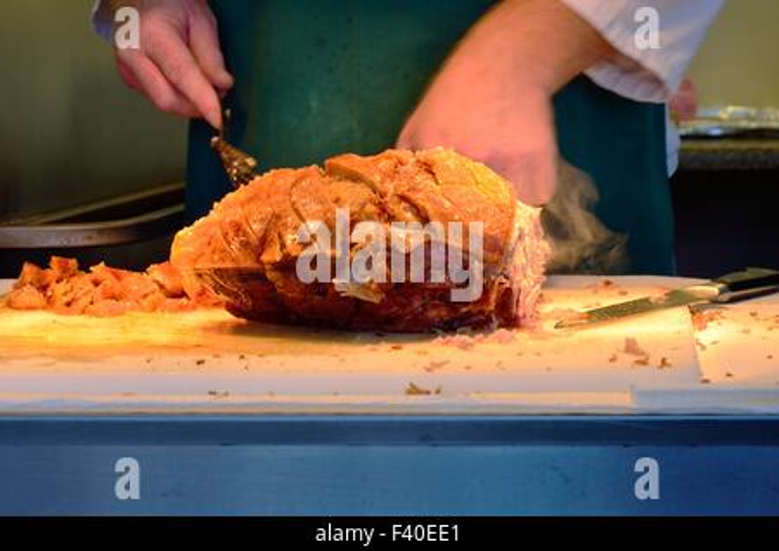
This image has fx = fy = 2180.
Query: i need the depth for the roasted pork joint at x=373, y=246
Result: 1.7 m.
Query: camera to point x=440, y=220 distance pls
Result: 1.7 m.
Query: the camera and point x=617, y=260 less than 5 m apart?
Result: Yes.
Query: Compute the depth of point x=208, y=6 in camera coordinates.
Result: 2.2 m.
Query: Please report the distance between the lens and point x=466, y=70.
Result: 1.9 m.
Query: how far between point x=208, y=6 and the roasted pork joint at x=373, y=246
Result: 0.6 m.
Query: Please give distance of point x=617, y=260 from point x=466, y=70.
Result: 0.3 m.
